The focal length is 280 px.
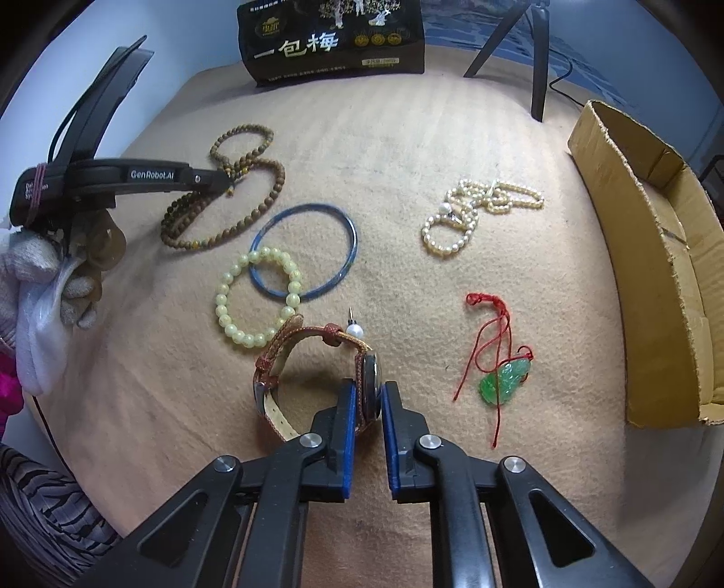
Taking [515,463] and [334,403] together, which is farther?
[334,403]

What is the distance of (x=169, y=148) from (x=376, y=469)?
0.434 m

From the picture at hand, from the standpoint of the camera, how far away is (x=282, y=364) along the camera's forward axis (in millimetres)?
132

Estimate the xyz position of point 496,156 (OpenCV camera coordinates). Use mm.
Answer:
(108, -129, 183)

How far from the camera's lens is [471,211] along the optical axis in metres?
0.162

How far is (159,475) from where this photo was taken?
0.422 feet

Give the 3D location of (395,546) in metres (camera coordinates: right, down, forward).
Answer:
(0.016, 0.120, 0.106)

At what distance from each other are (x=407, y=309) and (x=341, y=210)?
8.2 cm

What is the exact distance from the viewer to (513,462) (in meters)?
0.066

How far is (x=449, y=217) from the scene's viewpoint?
0.532 feet

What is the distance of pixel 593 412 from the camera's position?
11.3cm

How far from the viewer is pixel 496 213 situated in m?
0.163

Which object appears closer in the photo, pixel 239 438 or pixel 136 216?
pixel 239 438

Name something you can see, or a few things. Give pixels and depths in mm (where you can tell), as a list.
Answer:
- reddish-brown watch strap (281, 344): 126 mm
- blue bangle (351, 235)
- plain brown cardboard box (634, 235)
- brown-strapped wristwatch (312, 362): 144 mm
- green pendant (505, 382): 126 mm
- open cardboard box (656, 253)

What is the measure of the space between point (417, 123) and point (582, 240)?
17.1cm

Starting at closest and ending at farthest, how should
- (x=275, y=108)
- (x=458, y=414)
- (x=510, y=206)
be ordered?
(x=458, y=414) → (x=510, y=206) → (x=275, y=108)

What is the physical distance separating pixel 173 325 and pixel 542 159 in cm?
32.6

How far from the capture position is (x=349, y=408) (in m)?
0.098
